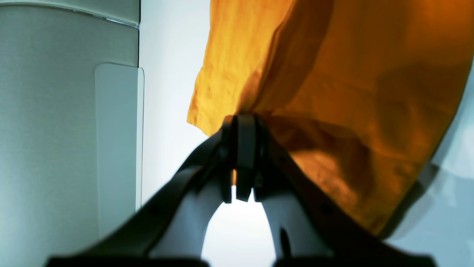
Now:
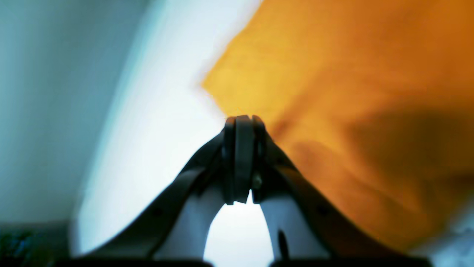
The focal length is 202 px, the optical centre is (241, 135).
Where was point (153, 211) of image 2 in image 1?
on the gripper
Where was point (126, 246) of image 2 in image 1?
on the gripper
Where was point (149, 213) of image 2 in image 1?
on the gripper
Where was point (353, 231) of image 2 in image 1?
on the gripper
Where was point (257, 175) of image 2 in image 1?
on the gripper
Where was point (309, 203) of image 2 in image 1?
on the gripper
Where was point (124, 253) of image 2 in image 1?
on the gripper
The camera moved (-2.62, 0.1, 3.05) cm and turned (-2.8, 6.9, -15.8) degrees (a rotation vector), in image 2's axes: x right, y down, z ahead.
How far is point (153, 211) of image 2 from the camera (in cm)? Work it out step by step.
Same point in image 1: it moves with the camera, so can't triangulate
Depth by eye ≈ 6.0 cm
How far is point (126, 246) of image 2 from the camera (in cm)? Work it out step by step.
Same point in image 1: it moves with the camera, so can't triangulate
Depth by eye ≈ 4.9 cm
